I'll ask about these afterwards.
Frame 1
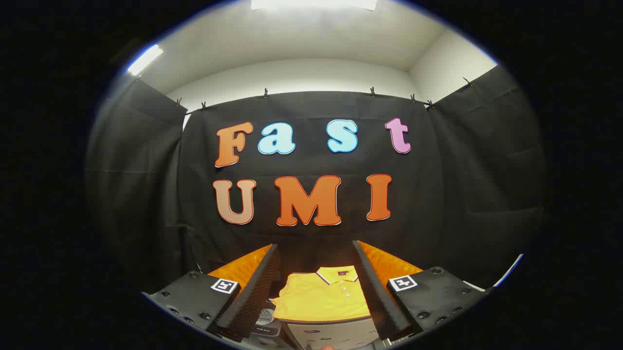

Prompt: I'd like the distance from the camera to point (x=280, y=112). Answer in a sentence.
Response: Point (x=280, y=112) sits about 0.992m away.

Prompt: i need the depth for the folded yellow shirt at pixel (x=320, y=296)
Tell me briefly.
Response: Estimated at 0.362m.

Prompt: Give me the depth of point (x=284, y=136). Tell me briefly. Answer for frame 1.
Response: Roughly 0.966m from the viewpoint.

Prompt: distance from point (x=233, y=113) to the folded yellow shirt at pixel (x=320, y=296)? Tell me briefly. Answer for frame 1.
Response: Somewhere around 1.347m.

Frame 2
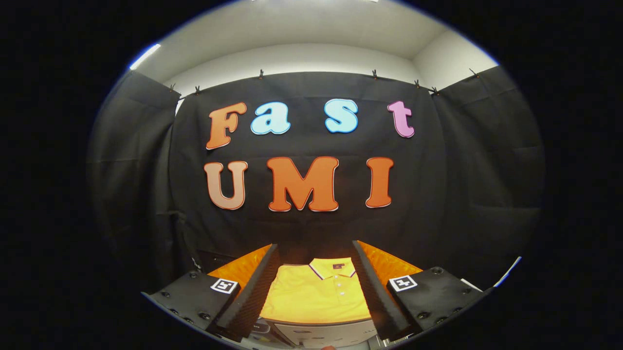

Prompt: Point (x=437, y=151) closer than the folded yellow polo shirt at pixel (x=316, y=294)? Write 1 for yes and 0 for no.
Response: 0

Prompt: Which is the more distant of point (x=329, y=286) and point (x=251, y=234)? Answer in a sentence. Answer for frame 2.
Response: Point (x=251, y=234) is deeper.

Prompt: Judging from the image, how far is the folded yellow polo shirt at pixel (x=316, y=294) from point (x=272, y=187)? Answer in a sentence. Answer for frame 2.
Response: That's roughly 0.660m.

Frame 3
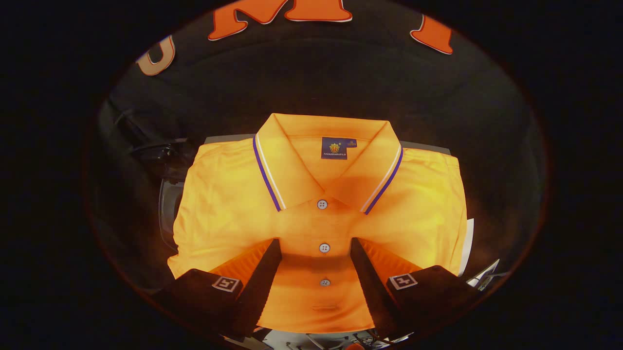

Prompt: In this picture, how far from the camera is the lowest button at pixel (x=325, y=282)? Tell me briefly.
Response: About 0.139m from the camera.

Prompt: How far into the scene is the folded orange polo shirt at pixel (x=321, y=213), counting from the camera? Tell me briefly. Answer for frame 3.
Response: About 0.174m.

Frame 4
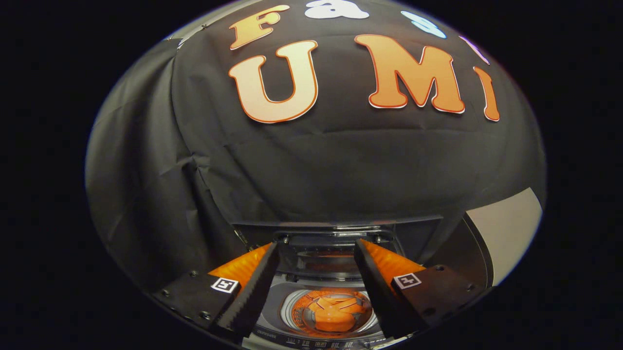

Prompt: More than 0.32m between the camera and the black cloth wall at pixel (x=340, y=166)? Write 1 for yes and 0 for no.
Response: 1

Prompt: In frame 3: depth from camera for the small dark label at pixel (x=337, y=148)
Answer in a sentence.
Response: The depth is 0.214m.

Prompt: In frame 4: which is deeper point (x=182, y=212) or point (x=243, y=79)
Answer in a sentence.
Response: It would be point (x=182, y=212).

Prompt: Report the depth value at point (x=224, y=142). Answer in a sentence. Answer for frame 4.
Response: It's 0.581m away.

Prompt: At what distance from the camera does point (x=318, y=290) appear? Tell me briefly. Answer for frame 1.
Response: 0.396m, roughly.

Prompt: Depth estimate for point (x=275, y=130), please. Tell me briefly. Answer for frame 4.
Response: About 0.512m.

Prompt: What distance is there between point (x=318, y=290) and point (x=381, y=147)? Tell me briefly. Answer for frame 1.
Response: Looks like 0.969m.

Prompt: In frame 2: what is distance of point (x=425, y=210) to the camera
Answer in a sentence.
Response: I'd say 0.876m.

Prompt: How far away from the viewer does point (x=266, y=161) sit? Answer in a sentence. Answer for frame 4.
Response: The camera is 0.591m from point (x=266, y=161).

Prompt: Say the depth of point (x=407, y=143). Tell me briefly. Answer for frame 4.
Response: Close to 0.445m.

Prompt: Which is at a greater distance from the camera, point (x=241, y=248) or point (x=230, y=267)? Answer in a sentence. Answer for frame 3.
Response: I'd go with point (x=241, y=248).

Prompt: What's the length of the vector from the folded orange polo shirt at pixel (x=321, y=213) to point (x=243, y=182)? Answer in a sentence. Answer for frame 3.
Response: They're about 0.110m apart.

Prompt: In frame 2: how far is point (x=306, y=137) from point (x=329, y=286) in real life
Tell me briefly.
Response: ~0.798m

